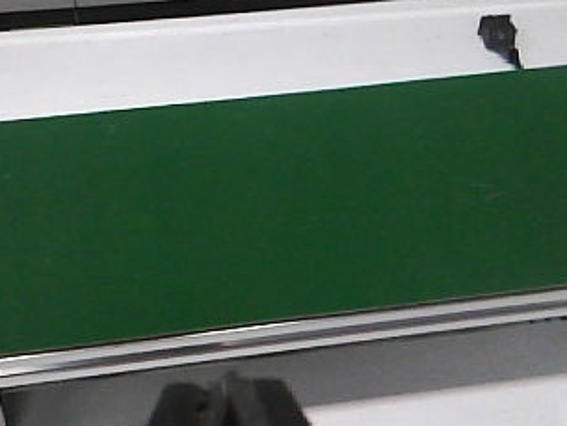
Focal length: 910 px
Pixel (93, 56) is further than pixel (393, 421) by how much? Around 181 mm, I think.
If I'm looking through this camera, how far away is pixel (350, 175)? The camera is 449 mm from pixel (350, 175).
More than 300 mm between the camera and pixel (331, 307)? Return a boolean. True
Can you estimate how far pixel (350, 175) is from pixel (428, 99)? Close to 74 mm.
